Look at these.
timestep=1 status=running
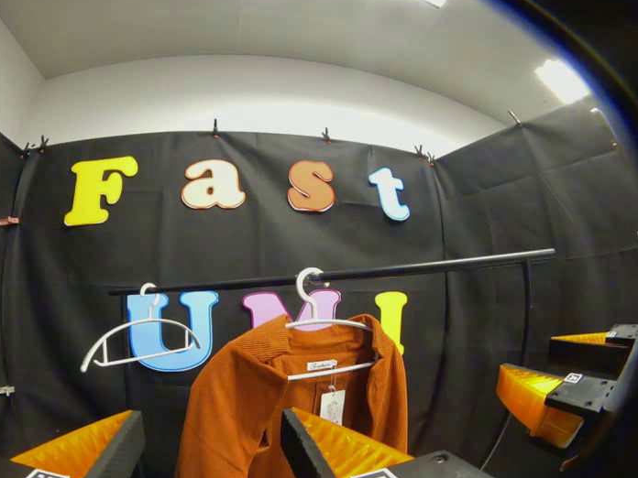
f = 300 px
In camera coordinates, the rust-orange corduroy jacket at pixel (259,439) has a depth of thirty-five centimetres.
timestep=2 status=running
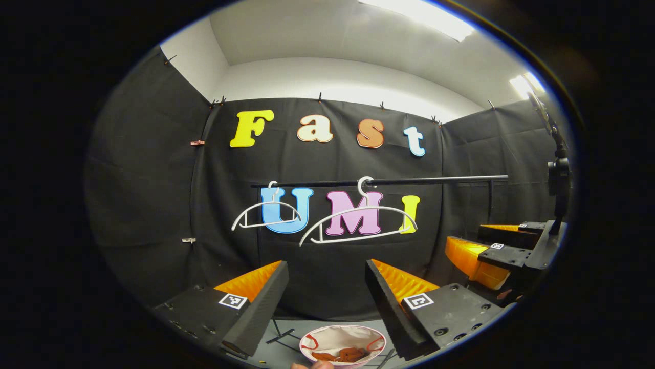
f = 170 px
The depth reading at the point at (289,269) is eighty-eight centimetres.
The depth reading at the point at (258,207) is ninety-one centimetres.
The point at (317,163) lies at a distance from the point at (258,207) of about forty-eight centimetres.
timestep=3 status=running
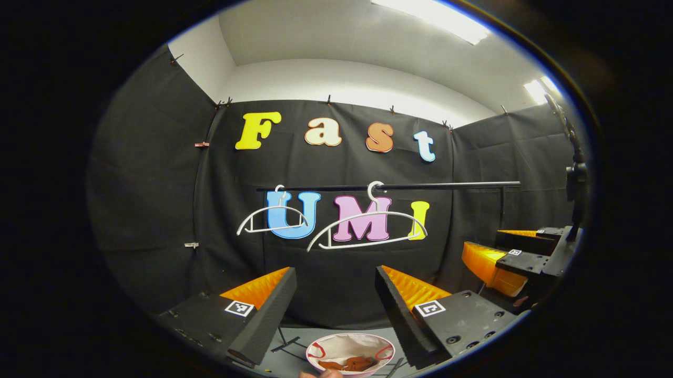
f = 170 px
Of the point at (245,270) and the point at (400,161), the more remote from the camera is the point at (400,161).
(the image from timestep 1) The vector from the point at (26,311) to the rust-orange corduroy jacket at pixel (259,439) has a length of ninety-five centimetres.
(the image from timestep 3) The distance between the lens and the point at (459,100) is one hundred thirty-six centimetres.
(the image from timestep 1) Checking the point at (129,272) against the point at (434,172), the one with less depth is the point at (129,272).
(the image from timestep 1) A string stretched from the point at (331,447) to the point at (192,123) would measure one hundred forty centimetres.
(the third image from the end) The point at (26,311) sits fifty-nine centimetres from the camera.
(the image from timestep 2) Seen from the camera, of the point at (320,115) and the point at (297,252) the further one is the point at (320,115).
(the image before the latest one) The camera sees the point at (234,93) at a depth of one hundred centimetres.
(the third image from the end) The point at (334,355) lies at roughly forty-eight centimetres from the camera.
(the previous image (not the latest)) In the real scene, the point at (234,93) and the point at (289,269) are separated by one hundred fifty-nine centimetres, point to point.
